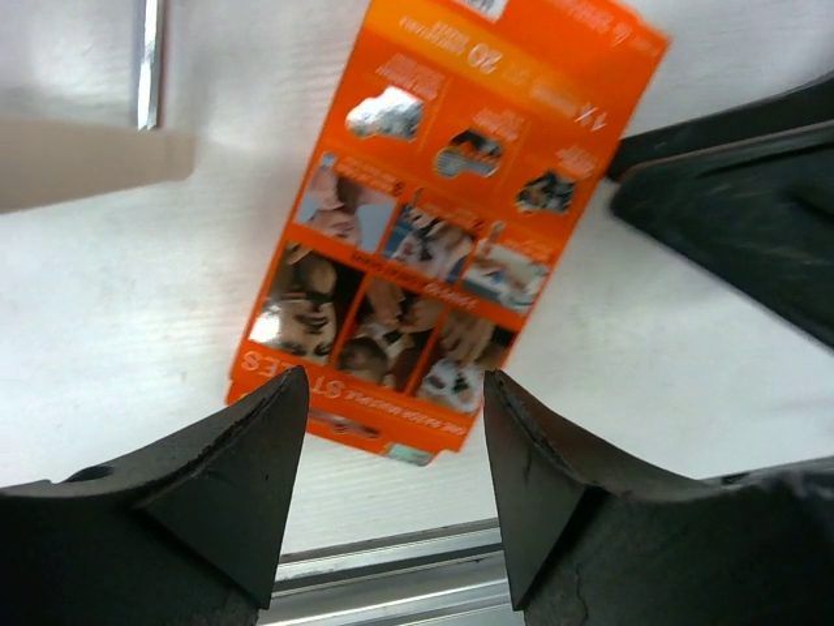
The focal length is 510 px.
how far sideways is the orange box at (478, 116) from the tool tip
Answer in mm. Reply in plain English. Lining my fingers up with the orange box at (478, 116) takes a sideways move of 25 millimetres to the right.
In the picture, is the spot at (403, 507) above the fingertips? No.
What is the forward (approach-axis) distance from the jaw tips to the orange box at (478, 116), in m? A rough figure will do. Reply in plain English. In the gripper's forward direction, the gap from the tips to the orange box at (478, 116) measures 0.08 metres.
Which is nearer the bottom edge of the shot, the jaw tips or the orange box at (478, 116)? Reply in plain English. The jaw tips are closer to the bottom edge than the orange box at (478, 116).
